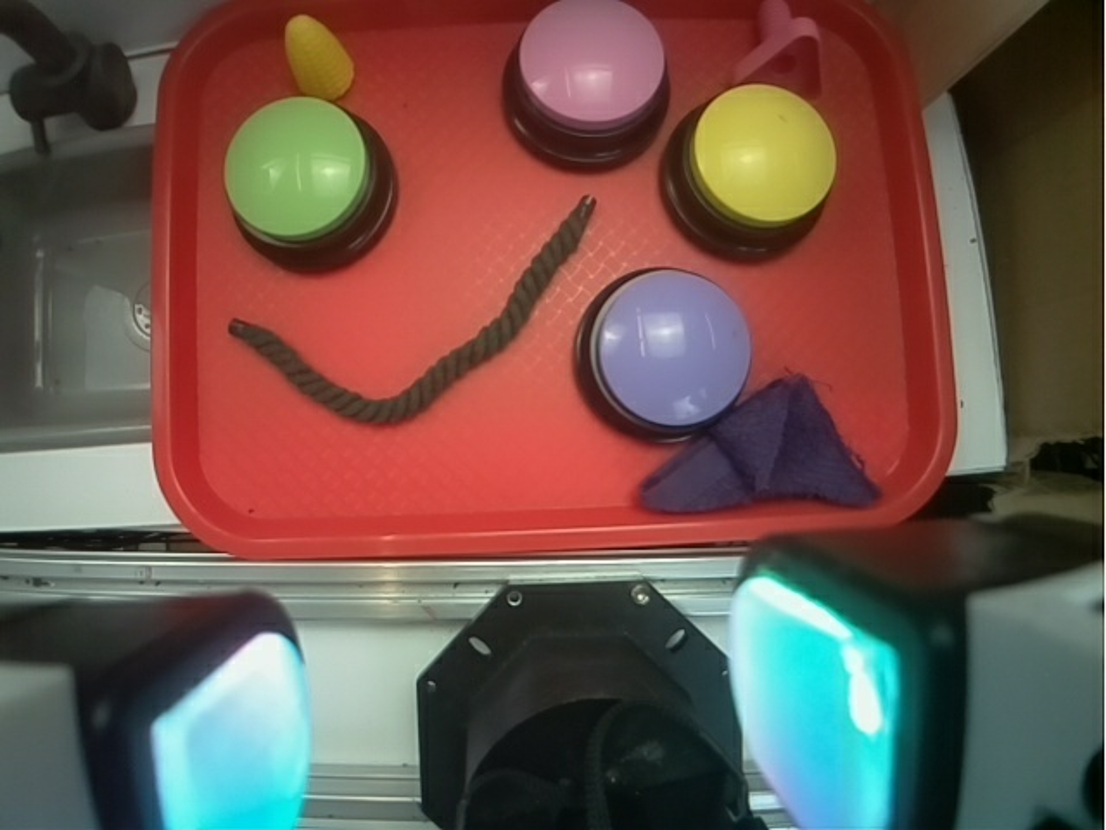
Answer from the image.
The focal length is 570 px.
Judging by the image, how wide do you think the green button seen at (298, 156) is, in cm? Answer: I'd say 7.1 cm.
